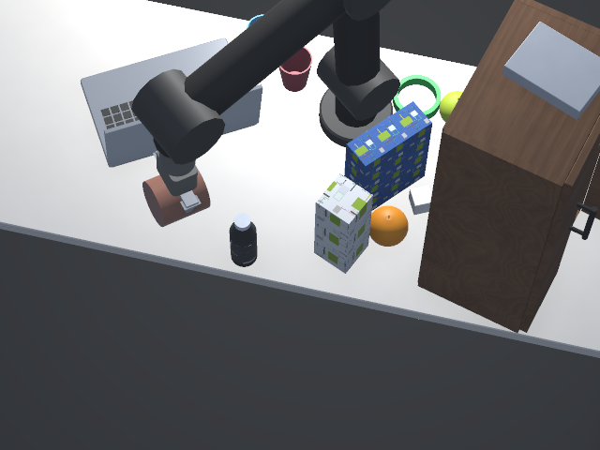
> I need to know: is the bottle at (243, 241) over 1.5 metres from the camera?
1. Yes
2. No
1
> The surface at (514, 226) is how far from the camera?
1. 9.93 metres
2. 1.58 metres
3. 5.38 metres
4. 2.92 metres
4
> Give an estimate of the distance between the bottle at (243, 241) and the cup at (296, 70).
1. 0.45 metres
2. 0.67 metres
1
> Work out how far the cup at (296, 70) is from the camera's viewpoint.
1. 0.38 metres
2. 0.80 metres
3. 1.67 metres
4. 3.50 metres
4
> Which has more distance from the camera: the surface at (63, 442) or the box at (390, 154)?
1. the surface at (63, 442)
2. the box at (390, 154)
1
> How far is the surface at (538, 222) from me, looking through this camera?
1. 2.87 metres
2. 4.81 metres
1
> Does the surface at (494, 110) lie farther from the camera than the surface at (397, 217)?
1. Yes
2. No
2
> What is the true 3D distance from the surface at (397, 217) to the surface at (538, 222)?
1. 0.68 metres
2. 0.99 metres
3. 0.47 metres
3
